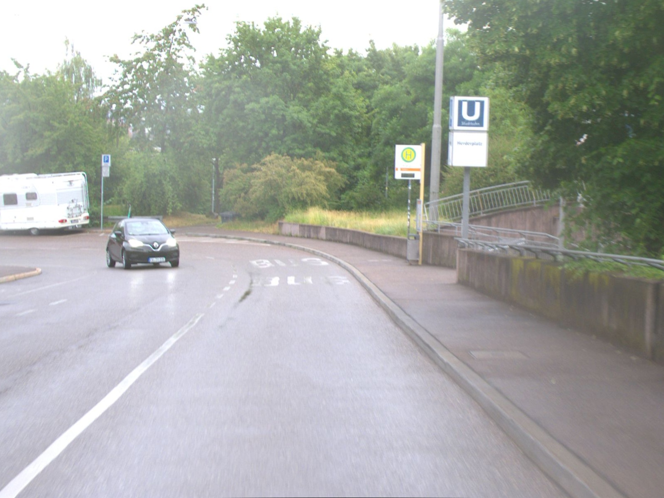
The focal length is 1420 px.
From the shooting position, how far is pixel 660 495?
7462 millimetres

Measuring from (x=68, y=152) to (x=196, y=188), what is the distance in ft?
22.8

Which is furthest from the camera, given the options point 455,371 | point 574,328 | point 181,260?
point 181,260

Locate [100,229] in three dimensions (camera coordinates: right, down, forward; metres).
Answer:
(-11.53, -0.96, 70.70)

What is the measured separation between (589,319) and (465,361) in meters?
3.21

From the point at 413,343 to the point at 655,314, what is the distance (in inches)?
164

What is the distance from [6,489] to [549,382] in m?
6.00

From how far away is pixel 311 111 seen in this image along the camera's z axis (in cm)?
6814

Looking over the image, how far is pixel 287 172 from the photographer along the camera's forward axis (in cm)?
6360

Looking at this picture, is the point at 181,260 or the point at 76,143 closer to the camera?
the point at 181,260

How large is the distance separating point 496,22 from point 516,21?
31 centimetres

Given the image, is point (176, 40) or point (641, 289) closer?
point (641, 289)

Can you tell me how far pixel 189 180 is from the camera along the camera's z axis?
73462 mm

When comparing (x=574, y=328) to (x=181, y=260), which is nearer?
(x=574, y=328)

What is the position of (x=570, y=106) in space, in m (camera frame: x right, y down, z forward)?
(2.95, -1.75, 17.59)

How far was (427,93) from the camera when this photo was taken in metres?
74.1

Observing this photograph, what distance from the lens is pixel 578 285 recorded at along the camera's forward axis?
18095mm

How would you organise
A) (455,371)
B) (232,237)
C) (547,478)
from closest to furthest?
(547,478) → (455,371) → (232,237)

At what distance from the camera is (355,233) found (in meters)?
53.4

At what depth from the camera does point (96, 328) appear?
2019 centimetres

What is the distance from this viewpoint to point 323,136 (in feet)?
224

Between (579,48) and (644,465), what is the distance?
966 centimetres

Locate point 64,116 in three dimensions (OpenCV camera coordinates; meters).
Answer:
(-14.26, -7.02, 75.73)
